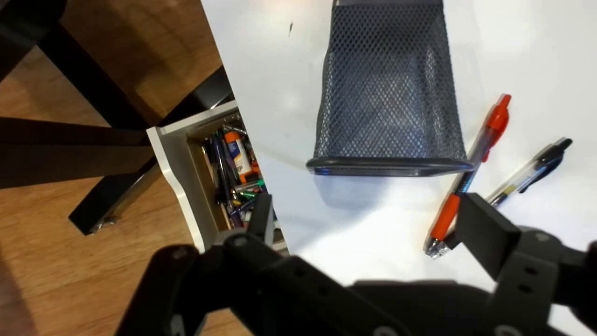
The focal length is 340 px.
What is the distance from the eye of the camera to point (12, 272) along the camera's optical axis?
114.3cm

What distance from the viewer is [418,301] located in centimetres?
8.9

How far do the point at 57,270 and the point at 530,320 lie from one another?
4.567ft

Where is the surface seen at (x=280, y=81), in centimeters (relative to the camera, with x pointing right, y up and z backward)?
(-1.8, 7.7, -29.4)

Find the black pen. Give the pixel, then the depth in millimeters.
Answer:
(531, 172), 277 millimeters

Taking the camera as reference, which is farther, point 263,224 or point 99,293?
point 99,293

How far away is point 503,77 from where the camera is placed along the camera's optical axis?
279 millimetres

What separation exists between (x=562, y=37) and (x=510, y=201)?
13.7cm

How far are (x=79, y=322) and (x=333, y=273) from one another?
121.0 centimetres

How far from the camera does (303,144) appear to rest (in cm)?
29.6

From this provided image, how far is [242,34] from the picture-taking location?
0.29 metres

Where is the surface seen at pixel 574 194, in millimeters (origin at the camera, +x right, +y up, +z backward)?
(225, -20, -282)

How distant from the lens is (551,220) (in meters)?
0.28

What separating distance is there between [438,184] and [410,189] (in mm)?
23

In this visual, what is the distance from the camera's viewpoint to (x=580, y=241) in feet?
0.94

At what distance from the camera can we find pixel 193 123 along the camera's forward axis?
1.939 ft

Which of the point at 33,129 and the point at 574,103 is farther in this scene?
the point at 33,129

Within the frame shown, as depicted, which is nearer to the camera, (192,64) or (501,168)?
(501,168)

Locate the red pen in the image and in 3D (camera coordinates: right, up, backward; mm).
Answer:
[447, 218], at (122, -39, -284)
